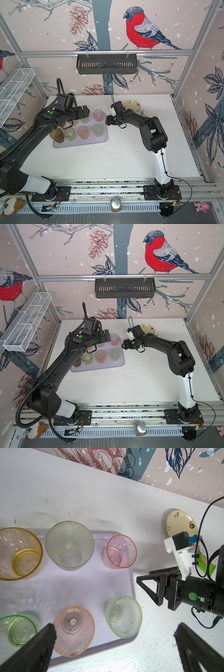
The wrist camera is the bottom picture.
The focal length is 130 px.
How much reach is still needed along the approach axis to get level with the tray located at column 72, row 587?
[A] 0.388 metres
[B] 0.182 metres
[B] 0.182 metres
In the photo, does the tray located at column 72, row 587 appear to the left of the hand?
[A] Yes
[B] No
[A] Yes
